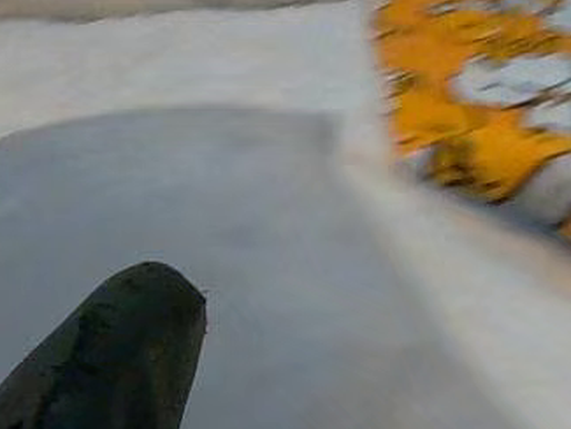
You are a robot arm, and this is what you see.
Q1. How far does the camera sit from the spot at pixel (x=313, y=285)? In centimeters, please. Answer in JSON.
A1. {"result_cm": 23.6}

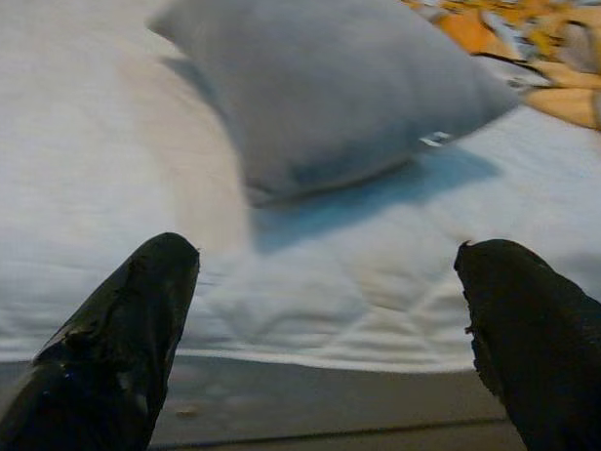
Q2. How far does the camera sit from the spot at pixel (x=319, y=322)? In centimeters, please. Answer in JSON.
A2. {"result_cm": 35.1}

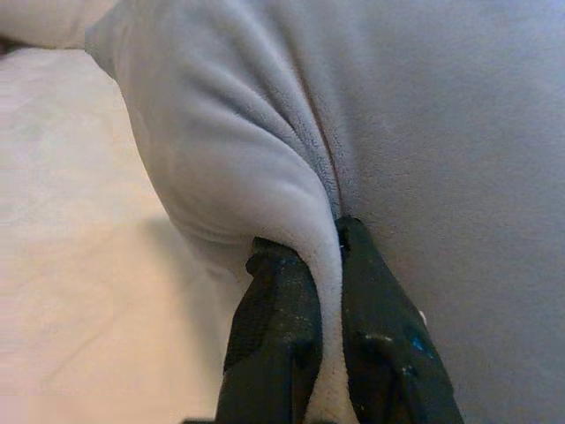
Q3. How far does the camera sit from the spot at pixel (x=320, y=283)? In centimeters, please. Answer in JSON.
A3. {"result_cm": 6.8}

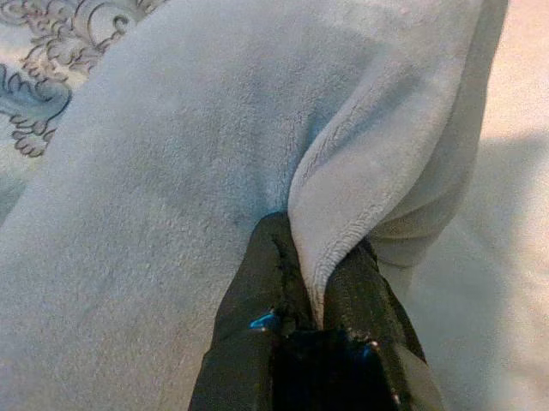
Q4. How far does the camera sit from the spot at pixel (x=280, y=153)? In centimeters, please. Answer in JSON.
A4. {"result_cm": 10.1}

